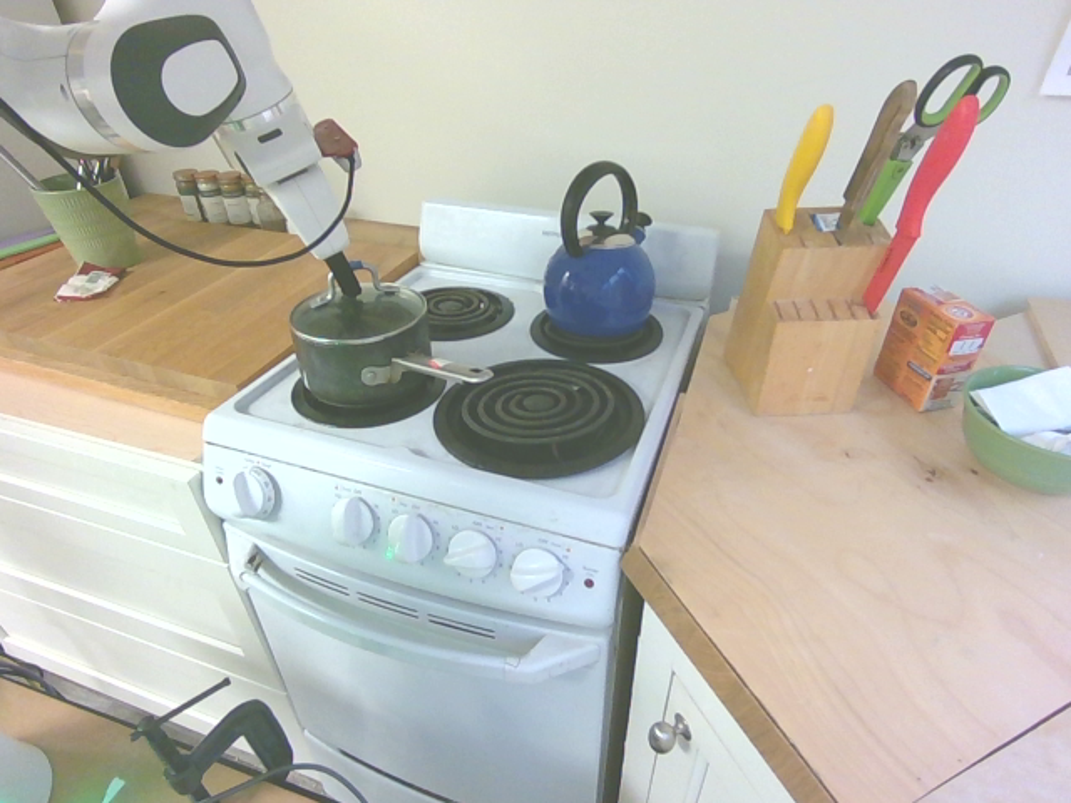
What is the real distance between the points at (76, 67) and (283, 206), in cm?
16.5
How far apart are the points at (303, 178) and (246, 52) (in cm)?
10.5
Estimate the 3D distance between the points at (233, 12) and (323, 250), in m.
0.195
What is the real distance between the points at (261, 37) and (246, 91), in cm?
4.7
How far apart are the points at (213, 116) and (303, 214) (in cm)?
10.2
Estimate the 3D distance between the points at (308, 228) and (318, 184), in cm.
3.9
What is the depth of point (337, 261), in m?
0.693
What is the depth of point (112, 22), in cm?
45.6
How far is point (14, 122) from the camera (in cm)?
51.2
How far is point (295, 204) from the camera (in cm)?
57.1
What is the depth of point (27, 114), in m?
0.500
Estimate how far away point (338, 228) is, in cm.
59.6
